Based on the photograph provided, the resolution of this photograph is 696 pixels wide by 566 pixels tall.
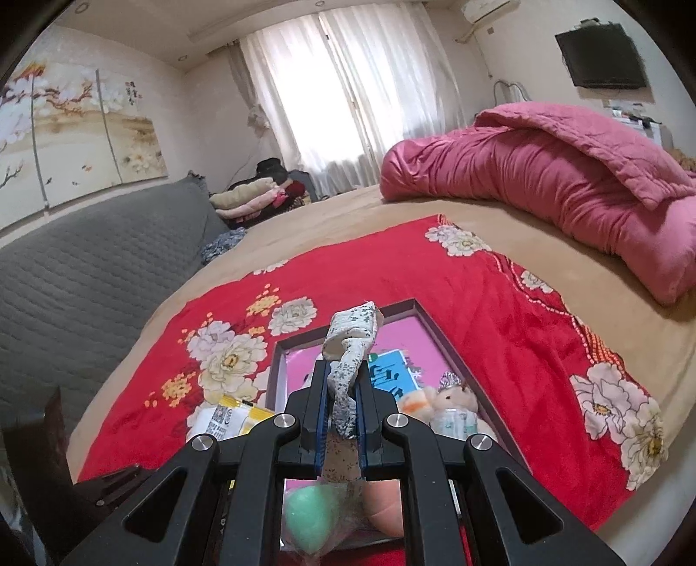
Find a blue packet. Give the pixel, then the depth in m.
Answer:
(392, 375), 0.317 m

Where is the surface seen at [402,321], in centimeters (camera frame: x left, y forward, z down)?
(-8.8, 39.7, 3.5)

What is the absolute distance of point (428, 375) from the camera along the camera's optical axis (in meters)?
0.30

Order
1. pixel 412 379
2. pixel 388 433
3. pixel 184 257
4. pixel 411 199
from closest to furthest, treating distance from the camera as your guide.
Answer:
pixel 388 433
pixel 412 379
pixel 411 199
pixel 184 257

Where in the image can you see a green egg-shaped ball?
(311, 518)

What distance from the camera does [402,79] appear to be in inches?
85.03

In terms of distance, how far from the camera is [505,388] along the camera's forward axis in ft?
0.77

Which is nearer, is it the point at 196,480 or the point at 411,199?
the point at 196,480

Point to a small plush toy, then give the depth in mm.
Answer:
(453,401), 211 mm

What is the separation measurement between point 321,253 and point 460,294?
0.43 metres

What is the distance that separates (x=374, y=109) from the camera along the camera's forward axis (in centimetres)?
231.5

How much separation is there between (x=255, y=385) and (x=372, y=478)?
35.1 cm

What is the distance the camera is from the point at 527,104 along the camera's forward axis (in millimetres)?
449

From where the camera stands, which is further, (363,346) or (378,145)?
(378,145)

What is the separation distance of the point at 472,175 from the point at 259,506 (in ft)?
3.13

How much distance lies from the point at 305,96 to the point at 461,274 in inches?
107.82

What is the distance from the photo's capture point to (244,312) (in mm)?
622

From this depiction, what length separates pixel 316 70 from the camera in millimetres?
2044

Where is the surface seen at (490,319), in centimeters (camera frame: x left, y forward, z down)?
(-20.0, 32.5, 2.9)

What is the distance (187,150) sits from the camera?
6.368 ft
